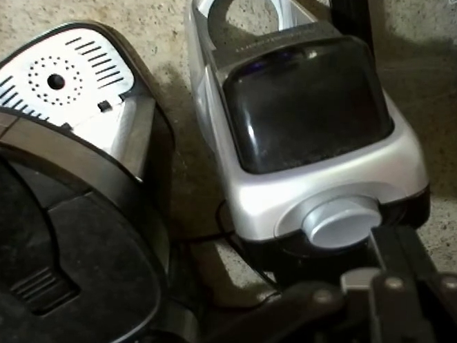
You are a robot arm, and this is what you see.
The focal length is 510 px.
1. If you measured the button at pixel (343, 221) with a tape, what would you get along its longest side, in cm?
4.0 cm
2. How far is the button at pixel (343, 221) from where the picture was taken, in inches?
9.8 in
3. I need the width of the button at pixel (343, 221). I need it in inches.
1.0 in
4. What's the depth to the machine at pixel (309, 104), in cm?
25.3 cm
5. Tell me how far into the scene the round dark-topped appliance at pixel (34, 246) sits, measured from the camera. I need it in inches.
13.3 in
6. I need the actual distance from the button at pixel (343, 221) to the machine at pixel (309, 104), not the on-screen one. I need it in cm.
6.1 cm
